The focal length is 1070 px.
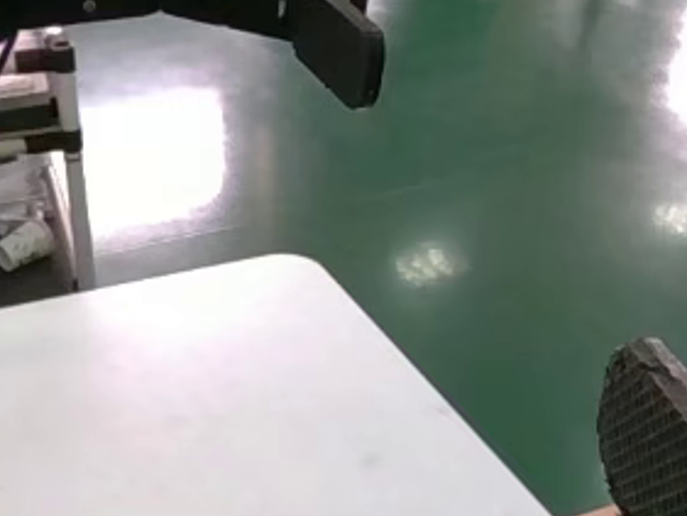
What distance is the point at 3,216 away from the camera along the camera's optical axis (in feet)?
6.869

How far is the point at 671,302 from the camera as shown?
8.168 ft

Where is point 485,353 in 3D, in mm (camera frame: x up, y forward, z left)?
(-202, 2293, -286)

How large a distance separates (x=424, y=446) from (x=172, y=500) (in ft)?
0.780

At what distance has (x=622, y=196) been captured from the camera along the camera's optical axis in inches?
114.14

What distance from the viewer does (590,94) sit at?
11.407 feet

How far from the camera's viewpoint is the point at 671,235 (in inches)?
107.95

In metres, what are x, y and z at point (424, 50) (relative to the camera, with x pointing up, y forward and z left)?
(0.706, 3.762, -0.257)

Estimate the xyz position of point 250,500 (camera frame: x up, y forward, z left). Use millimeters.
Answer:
(-208, 907, 82)

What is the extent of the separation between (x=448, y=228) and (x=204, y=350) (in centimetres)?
169.9

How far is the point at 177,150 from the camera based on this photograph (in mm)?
3055

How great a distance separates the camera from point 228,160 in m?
3.024

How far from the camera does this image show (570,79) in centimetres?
355.1

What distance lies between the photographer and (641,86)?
3534 millimetres

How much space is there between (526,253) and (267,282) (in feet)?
4.992

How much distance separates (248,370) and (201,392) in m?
0.059

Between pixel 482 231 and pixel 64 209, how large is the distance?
1.294 meters
